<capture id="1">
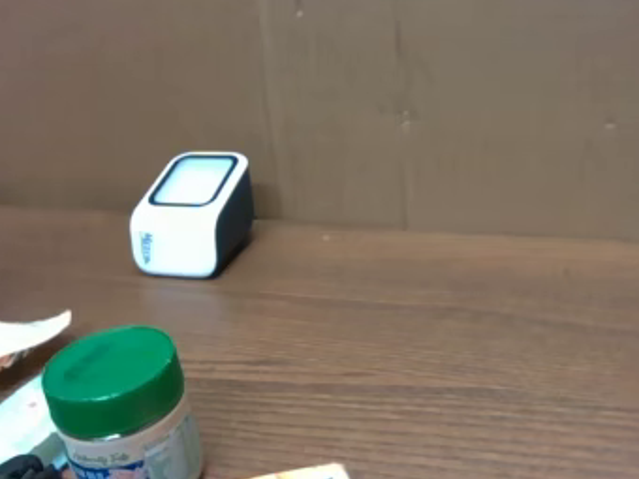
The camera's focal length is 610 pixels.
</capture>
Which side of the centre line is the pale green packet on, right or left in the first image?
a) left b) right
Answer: a
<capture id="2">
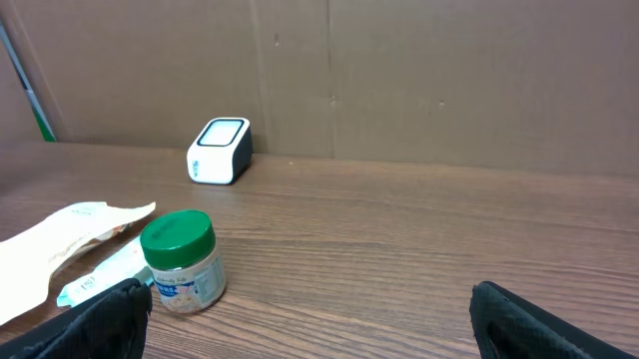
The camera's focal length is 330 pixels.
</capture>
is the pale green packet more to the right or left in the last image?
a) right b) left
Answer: b
